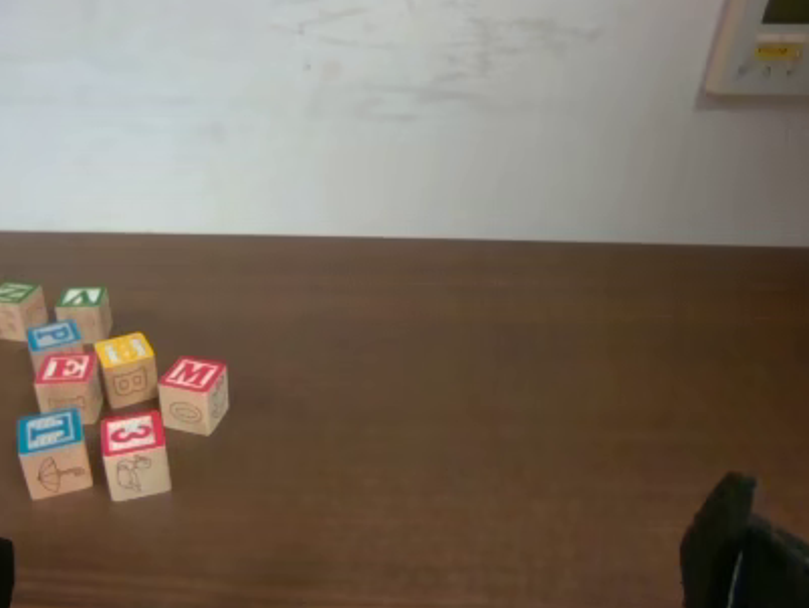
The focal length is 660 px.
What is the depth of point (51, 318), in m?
0.49
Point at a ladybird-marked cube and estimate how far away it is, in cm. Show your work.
Pixel: (51, 437)
Edges: (45, 415), (61, 494)
Size in the image = √((61 - 45)² + (494 - 415)²) = 81 px
True size ≈ 4.1 cm
Depth = focal length · true size / size in the image = 660 · 4.1 / 81 = 33.4 cm
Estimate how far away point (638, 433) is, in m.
0.39
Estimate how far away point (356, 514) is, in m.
0.33
